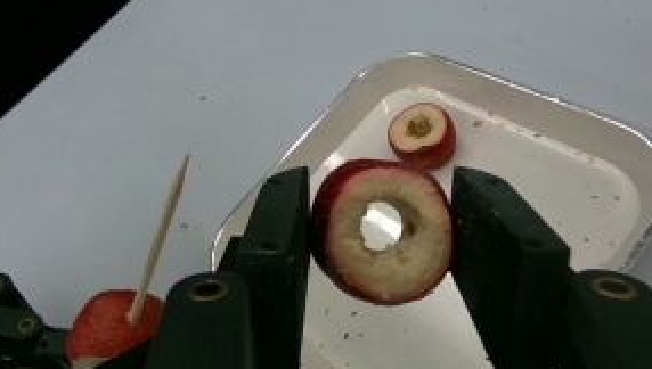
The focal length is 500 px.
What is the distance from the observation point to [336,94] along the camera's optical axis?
0.283 metres

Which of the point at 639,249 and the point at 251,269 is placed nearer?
the point at 251,269

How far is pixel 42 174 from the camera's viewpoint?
379 mm

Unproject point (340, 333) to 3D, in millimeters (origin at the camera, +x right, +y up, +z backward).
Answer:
(6, -61, -202)

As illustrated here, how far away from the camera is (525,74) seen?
0.233 meters

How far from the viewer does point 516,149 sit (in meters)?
0.211

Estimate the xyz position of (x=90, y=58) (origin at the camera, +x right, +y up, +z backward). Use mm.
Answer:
(-215, 116, -453)

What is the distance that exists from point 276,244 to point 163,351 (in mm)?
22

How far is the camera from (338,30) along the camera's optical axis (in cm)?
31.4

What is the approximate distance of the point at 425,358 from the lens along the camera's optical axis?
7.19 inches

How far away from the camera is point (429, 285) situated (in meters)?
0.082

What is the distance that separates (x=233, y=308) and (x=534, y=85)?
0.205 metres

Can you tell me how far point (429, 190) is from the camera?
0.081 meters

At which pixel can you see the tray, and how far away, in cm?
(587,199), 18.6 cm

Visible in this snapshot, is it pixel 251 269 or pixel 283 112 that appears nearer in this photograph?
pixel 251 269

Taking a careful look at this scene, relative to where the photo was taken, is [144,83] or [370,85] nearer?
[370,85]

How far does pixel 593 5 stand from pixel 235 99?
0.211 m

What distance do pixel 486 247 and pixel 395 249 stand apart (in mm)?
15
